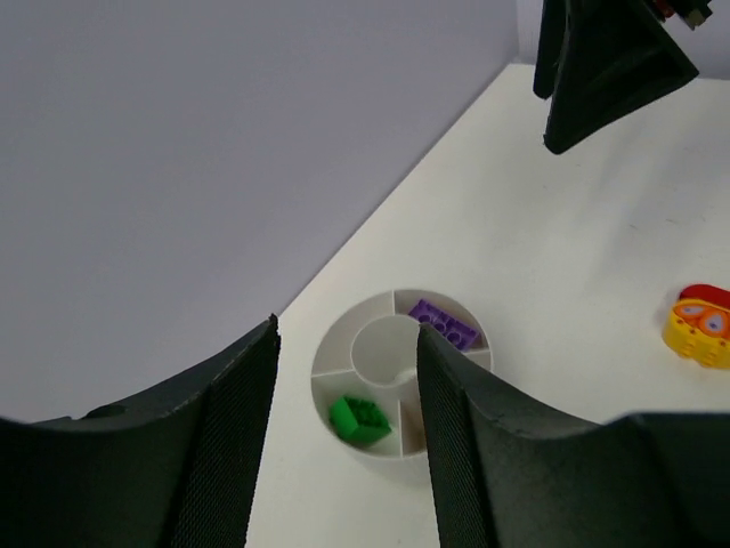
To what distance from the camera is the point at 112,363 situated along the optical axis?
1.349 ft

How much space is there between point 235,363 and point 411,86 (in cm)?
57.1

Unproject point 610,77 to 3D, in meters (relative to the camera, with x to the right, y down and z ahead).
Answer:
(0.130, -0.105, 0.233)

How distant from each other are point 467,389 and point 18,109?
14.07 inches

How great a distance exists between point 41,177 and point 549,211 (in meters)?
0.502

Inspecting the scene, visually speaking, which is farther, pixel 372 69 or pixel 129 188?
pixel 372 69

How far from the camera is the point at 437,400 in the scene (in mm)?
105

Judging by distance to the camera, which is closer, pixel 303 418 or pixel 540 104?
pixel 303 418

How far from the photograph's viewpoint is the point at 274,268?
1.712 feet

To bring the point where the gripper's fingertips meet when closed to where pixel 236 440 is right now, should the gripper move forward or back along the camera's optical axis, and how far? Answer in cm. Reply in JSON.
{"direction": "back", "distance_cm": 4.6}

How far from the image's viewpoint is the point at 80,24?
1.014 feet

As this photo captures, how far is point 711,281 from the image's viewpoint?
1.376ft

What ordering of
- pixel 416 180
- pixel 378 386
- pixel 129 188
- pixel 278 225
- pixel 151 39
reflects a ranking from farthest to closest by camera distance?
1. pixel 416 180
2. pixel 278 225
3. pixel 129 188
4. pixel 151 39
5. pixel 378 386

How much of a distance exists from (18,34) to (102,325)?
22.6 cm

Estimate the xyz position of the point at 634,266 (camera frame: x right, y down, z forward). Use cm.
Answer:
(27.7, -1.0, 45.2)

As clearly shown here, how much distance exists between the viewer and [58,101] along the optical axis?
0.314 metres

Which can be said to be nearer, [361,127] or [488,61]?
[361,127]

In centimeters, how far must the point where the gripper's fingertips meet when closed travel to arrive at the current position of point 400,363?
24.2

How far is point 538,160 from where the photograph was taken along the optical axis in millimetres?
589

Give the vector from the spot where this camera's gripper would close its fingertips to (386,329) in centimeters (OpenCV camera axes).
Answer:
(2.4, 2.5, 21.2)

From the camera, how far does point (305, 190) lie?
51.6 centimetres

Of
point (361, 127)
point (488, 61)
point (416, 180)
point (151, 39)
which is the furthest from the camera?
point (488, 61)

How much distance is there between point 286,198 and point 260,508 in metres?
0.316

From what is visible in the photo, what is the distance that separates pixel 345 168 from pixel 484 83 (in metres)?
0.334

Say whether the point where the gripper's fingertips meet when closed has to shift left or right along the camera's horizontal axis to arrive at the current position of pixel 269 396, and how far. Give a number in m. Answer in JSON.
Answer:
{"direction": "left", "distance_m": 0.024}

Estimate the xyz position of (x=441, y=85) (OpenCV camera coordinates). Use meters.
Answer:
(0.114, -0.278, 0.646)

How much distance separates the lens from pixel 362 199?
599 mm
